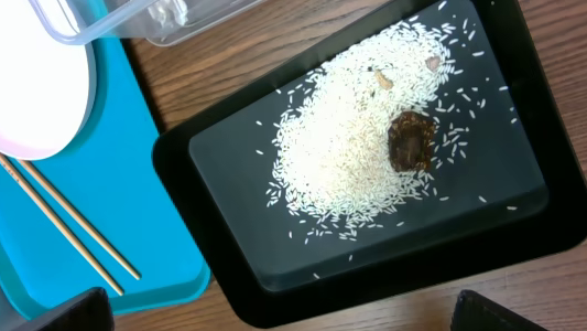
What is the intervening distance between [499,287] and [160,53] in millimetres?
338

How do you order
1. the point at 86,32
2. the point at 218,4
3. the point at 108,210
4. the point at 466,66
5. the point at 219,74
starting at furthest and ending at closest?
the point at 108,210 > the point at 219,74 > the point at 218,4 > the point at 466,66 > the point at 86,32

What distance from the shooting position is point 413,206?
11.10 inches

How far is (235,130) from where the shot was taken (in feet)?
0.99

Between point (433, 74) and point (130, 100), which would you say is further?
point (130, 100)

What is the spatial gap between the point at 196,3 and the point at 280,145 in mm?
125

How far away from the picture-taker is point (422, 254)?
0.29m

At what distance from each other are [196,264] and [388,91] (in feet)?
0.79

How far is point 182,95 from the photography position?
311mm

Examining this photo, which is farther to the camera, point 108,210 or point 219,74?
point 108,210

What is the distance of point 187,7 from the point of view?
271 mm

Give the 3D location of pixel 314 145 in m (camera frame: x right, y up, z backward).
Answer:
(0.017, 0.016, -0.288)

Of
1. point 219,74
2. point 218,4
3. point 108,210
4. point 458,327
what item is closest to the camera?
point 458,327

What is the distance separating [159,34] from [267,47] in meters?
0.09

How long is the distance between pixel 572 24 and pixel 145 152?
33.9 centimetres

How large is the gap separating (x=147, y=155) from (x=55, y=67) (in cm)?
11.6

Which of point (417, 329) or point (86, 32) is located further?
point (417, 329)

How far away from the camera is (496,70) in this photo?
0.804 feet

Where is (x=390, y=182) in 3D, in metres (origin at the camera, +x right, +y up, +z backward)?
(0.075, -0.013, -0.281)

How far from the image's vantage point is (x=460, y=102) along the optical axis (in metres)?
0.26

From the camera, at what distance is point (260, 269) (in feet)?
1.09

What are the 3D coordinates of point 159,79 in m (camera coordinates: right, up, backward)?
(-0.118, 0.075, -0.312)

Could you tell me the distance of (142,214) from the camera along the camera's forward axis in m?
0.35
